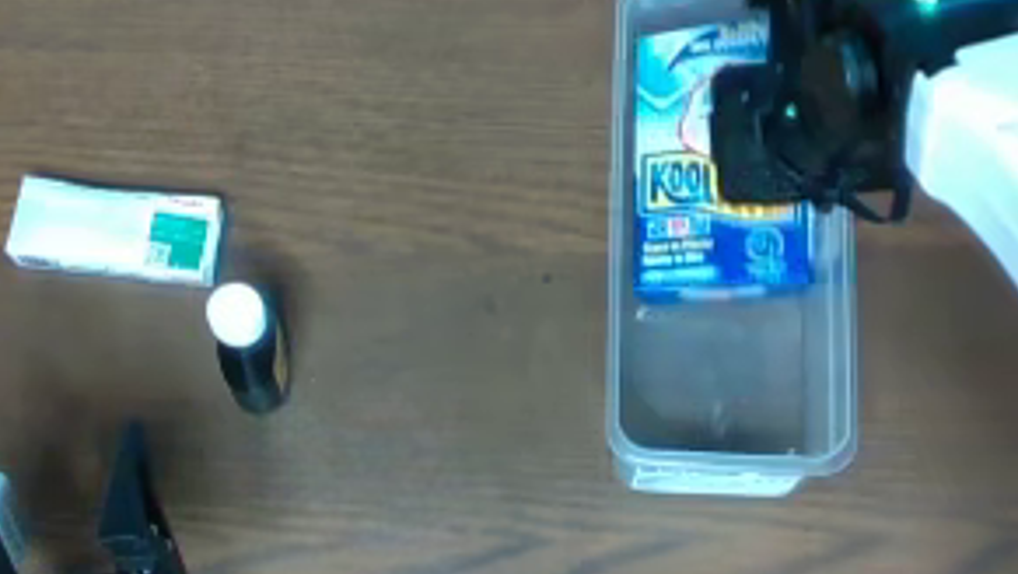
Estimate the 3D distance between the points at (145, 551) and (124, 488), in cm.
3.2
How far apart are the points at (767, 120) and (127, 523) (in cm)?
36.2
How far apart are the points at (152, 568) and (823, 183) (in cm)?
37.4
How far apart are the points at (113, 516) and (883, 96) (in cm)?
37.0
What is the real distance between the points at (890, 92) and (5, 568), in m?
0.426
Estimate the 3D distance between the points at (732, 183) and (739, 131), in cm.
2.7
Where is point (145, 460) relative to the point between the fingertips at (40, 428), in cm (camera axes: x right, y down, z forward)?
5.2, 1.4, -0.9
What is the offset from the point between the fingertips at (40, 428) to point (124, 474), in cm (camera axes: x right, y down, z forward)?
4.8, 1.9, -3.8
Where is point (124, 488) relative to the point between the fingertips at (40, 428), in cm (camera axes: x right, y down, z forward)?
5.0, 2.4, -4.5
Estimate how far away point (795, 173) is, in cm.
78.7
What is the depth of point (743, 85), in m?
0.792
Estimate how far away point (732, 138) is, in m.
0.789
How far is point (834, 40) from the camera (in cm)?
63.1
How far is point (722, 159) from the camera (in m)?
0.787
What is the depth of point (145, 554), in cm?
70.6
